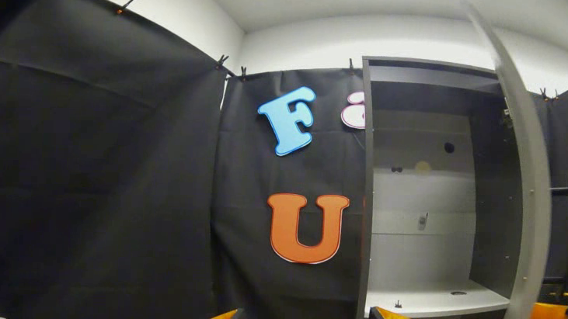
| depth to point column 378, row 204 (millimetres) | 650 |
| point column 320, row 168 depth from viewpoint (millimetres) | 937 |
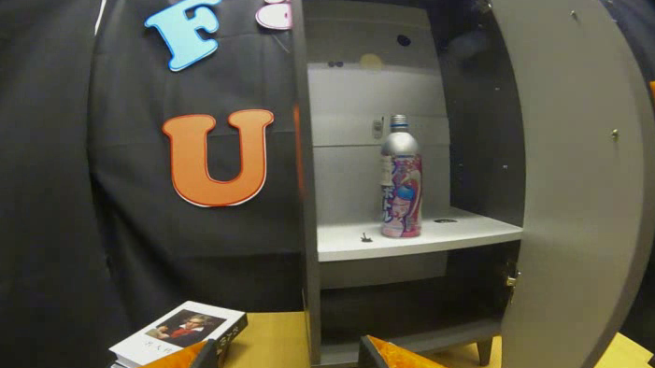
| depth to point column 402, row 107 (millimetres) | 626 |
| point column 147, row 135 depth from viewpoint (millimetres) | 721 |
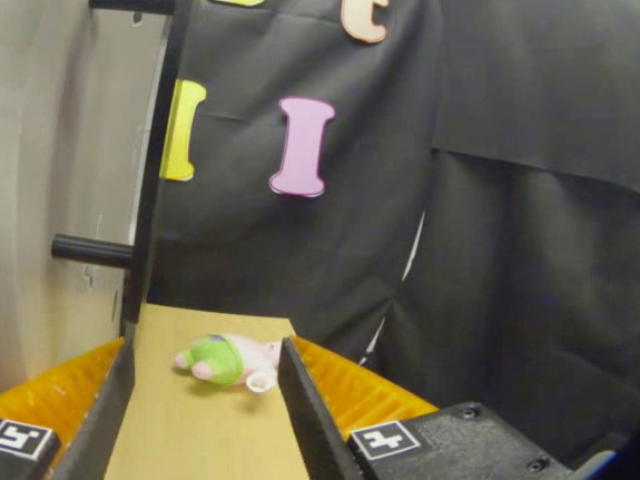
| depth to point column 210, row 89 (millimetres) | 686 |
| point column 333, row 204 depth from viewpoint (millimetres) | 837 |
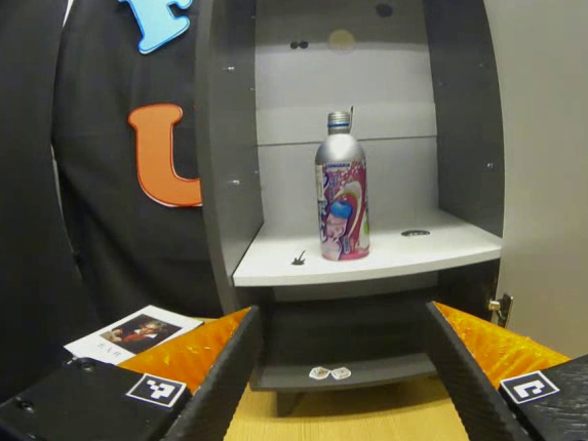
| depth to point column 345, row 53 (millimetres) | 516 |
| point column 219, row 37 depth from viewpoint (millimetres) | 314 |
